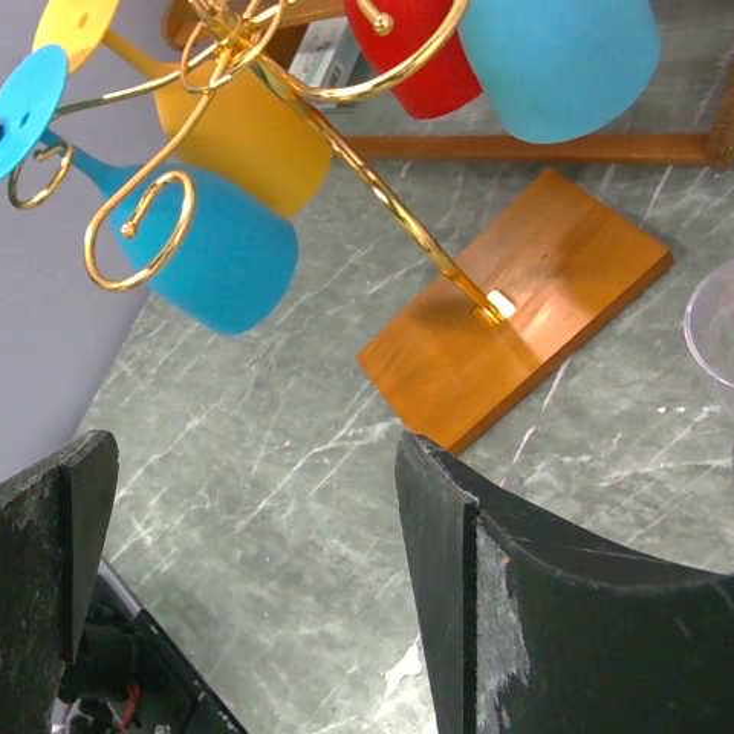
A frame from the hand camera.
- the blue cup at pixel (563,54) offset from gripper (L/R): Right: 0.13 meters
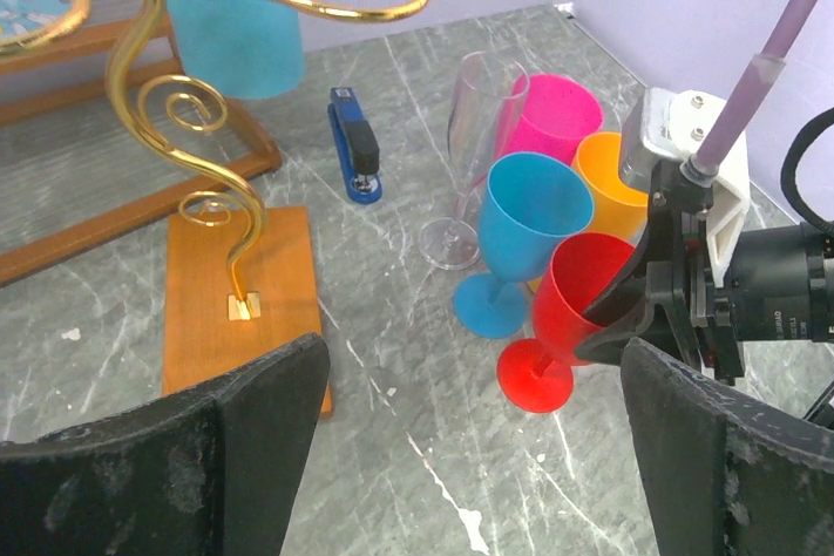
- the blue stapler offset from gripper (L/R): Left: 0.13 meters
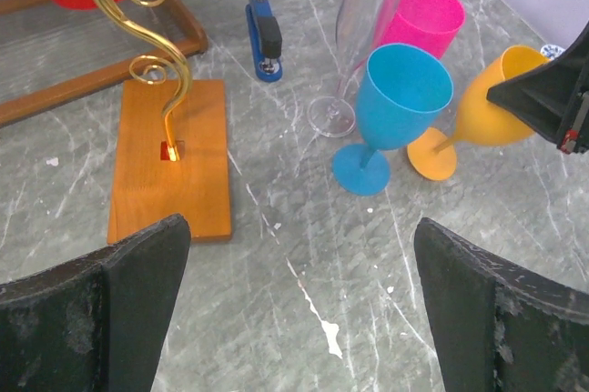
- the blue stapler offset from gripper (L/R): Left: 0.07 meters
